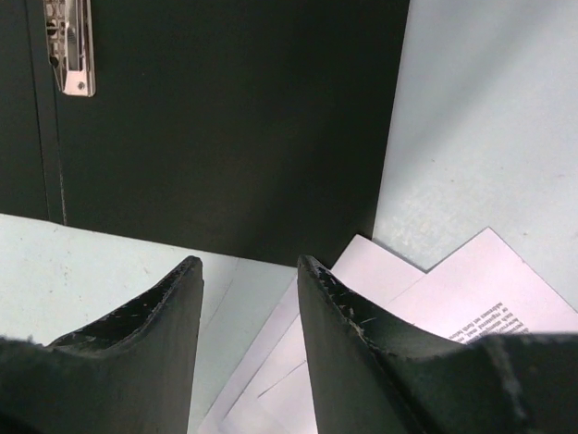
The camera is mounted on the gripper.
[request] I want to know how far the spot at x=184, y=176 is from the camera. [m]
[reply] 0.272 m
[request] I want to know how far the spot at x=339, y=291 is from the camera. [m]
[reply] 0.106 m
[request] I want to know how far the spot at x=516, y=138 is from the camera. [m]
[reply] 0.224 m
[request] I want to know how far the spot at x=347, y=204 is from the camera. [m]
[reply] 0.253 m
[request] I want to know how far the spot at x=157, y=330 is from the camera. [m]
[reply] 0.078 m
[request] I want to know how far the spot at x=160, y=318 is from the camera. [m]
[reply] 0.084 m
